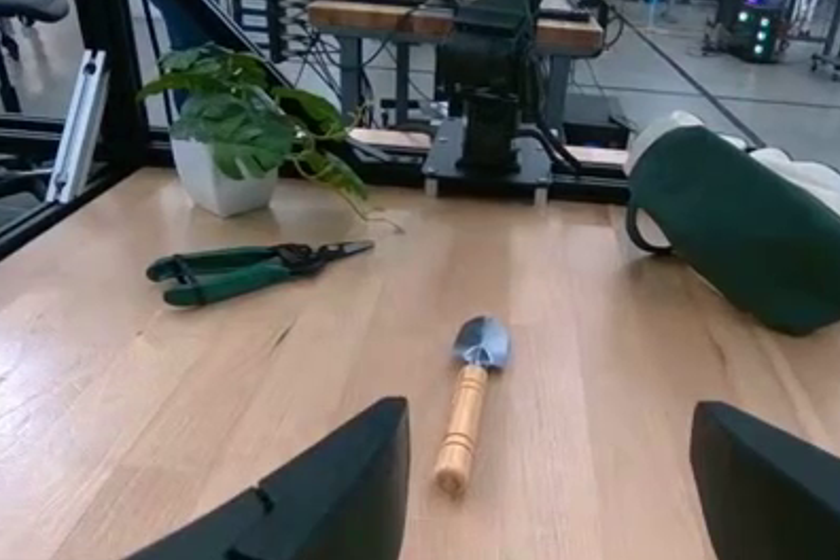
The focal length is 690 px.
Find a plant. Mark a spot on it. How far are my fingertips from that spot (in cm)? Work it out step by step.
Where the fingertips would meet: pixel (563, 431), depth ≈ 10.9 cm
Plant: pixel (232, 115), depth ≈ 51.6 cm
Forward = object depth − fingertip depth = 51.6 − 10.9 = 40.7 cm
Right of the fingertips ≈ -21.0 cm
Down from the fingertips ≈ -16.8 cm
Straight-line distance = √(forward² + right² + down²) = √(40.7² + (-21.0)² + (-16.8)²) = 48.8 cm
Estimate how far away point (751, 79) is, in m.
4.93
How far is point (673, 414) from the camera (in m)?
0.40
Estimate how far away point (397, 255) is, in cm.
54.8
